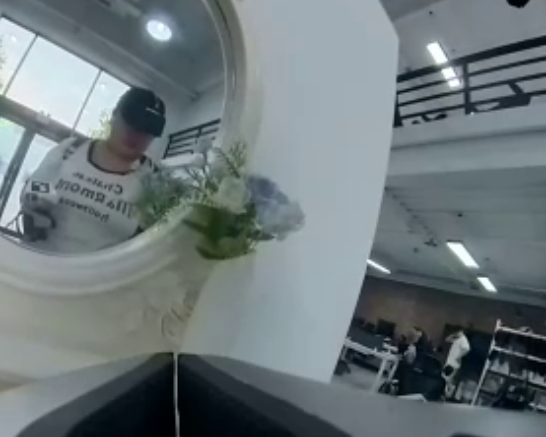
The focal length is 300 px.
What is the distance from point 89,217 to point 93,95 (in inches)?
7.43

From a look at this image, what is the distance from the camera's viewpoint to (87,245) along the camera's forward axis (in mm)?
358

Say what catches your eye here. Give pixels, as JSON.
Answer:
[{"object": "round mirror", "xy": [81, 130]}]

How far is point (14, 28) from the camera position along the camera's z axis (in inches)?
10.48

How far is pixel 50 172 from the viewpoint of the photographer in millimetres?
326

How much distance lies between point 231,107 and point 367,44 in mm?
635

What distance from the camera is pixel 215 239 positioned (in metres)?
0.390

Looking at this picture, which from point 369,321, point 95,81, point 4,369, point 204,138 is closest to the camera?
point 4,369

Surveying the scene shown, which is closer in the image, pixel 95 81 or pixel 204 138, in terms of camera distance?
pixel 95 81

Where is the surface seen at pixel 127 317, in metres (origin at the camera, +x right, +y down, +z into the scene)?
(-0.207, 0.152, 0.390)

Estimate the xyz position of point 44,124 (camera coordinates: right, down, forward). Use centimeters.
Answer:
(-30.7, -13.4, 31.7)

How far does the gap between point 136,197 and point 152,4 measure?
0.345 m

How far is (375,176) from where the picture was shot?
2.996 feet

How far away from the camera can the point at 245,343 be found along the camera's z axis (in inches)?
23.33

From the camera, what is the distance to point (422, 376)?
255.5cm

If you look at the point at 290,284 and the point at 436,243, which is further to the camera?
the point at 436,243

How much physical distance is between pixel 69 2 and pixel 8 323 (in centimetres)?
49.0

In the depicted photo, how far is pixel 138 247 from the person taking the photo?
1.283 feet
